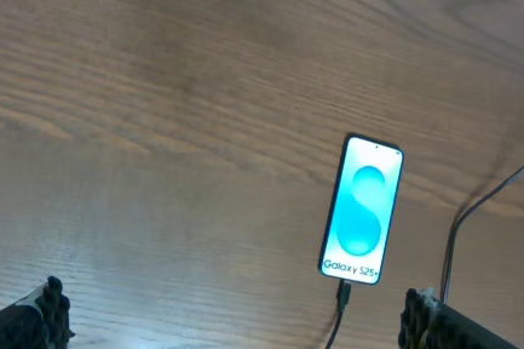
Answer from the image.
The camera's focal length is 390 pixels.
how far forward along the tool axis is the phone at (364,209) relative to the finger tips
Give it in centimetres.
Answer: 31.1 cm.
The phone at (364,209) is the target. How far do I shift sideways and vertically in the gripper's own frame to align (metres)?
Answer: Right by 0.142 m; down by 0.154 m.
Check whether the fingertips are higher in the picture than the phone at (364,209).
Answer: No.
